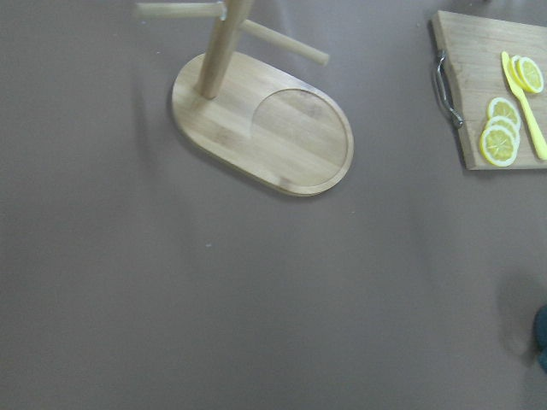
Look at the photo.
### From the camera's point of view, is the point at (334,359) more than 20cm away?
yes

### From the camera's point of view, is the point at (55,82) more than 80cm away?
no

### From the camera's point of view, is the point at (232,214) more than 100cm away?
no

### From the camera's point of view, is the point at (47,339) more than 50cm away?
no

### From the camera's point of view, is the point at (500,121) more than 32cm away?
yes

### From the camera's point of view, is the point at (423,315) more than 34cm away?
yes

